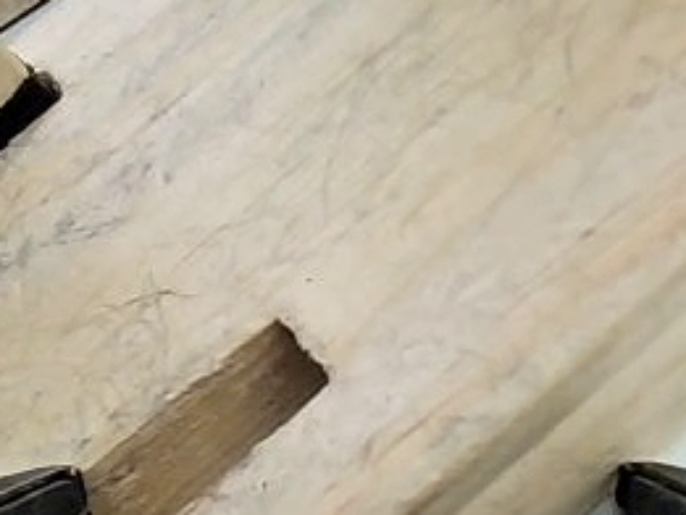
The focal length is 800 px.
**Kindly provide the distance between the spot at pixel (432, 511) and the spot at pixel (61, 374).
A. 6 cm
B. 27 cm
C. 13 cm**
A.

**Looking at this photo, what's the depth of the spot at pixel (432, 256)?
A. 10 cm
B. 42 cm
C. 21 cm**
A.

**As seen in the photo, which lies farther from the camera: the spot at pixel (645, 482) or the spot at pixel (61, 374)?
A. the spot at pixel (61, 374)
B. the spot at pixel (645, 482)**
A.

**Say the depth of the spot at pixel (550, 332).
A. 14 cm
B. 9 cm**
B.

